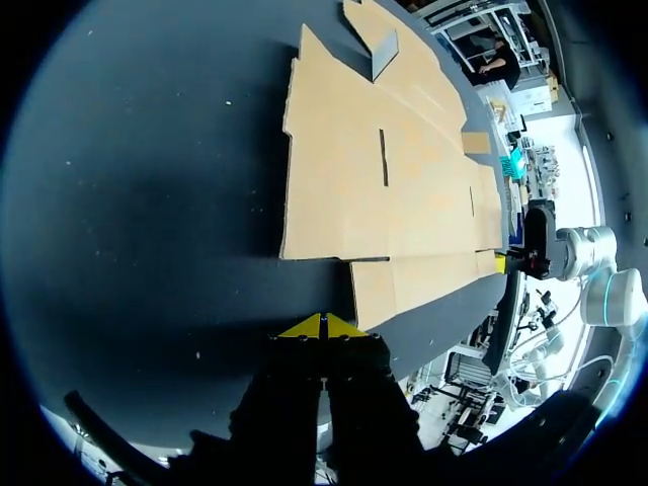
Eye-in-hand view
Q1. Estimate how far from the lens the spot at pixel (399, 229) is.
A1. Approx. 138 millimeters.

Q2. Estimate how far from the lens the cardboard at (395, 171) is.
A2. Approx. 140 millimeters.

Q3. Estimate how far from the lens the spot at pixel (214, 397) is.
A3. Approx. 70 millimeters.

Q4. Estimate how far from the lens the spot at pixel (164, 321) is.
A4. Approx. 63 millimeters.

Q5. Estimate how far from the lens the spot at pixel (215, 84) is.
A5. Approx. 74 millimeters.

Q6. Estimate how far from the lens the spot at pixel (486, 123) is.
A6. Approx. 438 millimeters.

